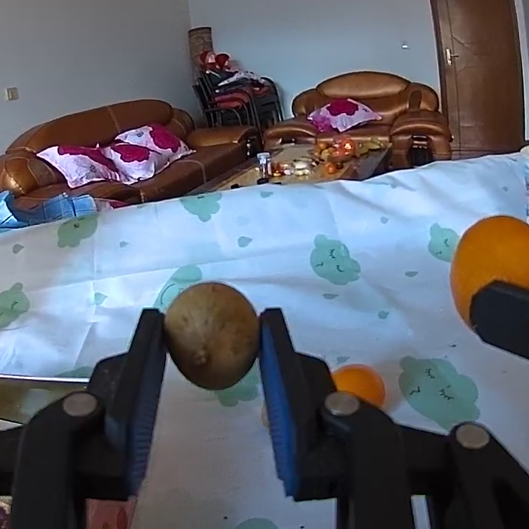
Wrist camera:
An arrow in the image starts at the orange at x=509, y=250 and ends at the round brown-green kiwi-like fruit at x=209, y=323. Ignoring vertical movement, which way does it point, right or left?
left
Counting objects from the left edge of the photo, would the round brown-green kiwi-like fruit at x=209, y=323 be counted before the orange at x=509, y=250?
yes
